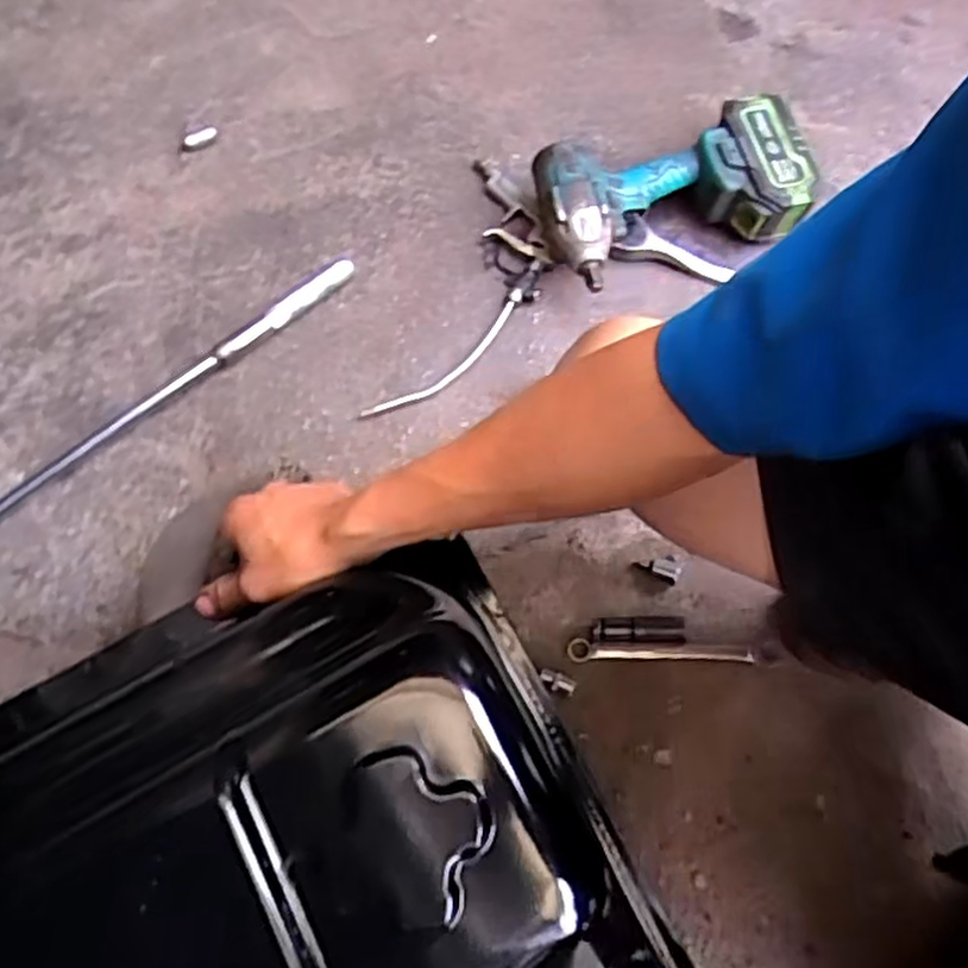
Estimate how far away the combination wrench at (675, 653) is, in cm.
71.7
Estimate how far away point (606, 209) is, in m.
0.753
